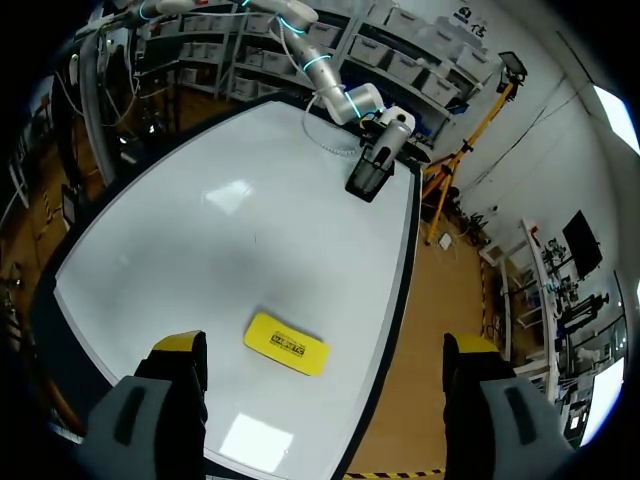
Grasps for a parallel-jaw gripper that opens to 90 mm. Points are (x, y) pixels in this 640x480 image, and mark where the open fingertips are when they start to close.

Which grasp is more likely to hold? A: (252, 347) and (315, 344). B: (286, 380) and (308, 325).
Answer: B

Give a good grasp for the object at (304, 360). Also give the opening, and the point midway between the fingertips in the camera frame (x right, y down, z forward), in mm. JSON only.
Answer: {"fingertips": [[274, 369], [295, 324]], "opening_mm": 72, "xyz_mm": [-54, 139, 260]}

